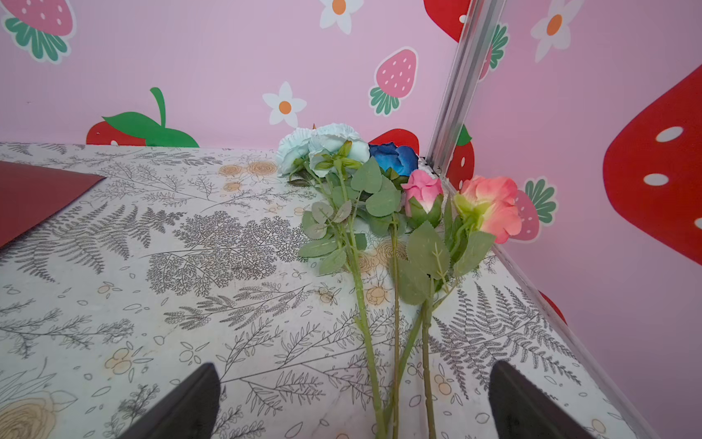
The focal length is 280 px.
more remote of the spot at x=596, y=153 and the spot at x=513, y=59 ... The spot at x=513, y=59
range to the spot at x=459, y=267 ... 258 mm
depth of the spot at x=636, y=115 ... 233 mm
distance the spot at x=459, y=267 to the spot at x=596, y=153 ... 170 mm
